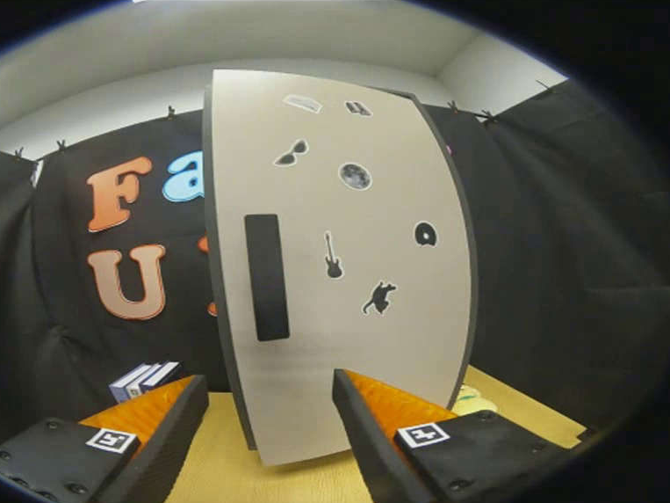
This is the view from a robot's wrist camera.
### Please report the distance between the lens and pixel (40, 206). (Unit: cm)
About 69.4 centimeters

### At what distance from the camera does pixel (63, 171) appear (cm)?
About 74.6 centimeters

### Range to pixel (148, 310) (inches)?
About 30.9 inches

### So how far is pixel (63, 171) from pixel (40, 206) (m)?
About 0.194 meters

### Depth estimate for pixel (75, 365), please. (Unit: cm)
About 65.5 centimeters

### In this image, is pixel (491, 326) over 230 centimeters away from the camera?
No

